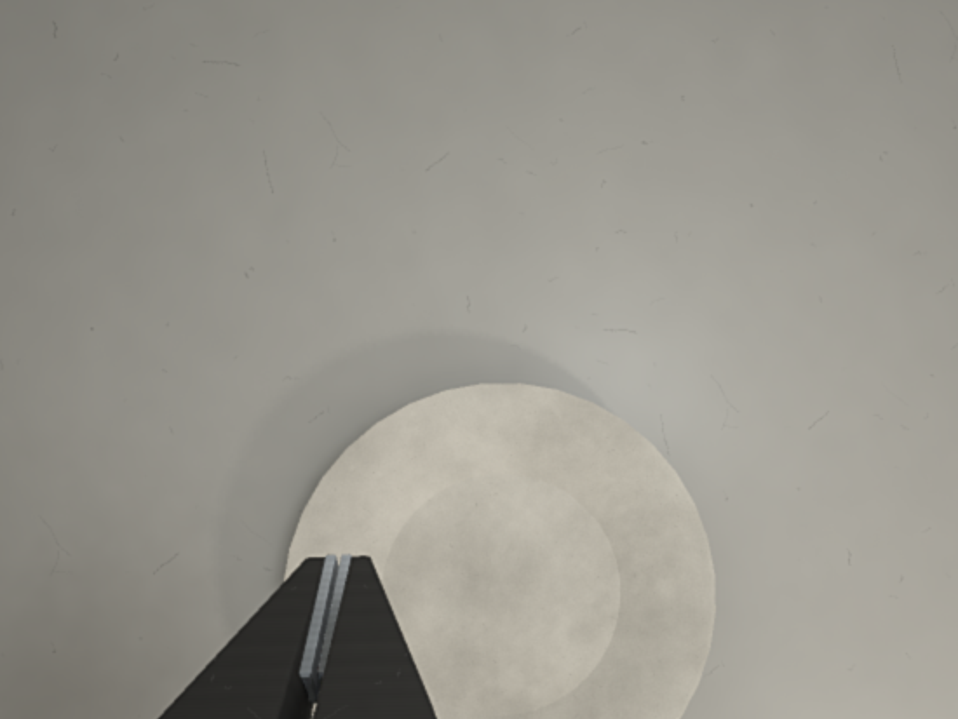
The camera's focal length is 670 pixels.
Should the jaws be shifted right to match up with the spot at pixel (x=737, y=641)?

yes

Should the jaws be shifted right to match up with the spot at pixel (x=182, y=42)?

no

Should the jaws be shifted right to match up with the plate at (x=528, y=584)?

yes

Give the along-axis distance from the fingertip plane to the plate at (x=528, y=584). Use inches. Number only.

7.2

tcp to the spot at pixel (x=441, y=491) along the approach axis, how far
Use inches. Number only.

8.6

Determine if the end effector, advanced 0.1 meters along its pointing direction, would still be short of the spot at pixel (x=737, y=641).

yes

